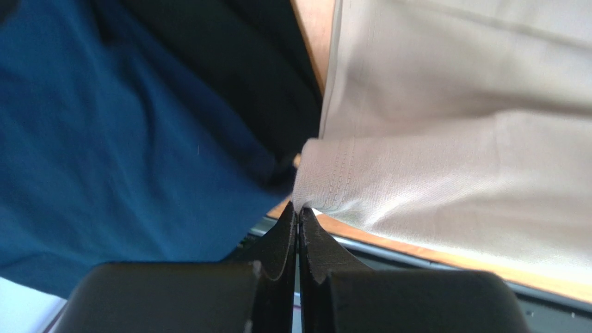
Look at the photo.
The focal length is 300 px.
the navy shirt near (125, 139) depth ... 15.4 cm
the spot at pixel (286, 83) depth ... 18.6 cm
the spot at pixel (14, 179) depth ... 16.7 cm
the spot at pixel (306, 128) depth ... 20.4 cm
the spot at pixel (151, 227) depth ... 17.3 cm
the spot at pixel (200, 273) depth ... 3.3 cm
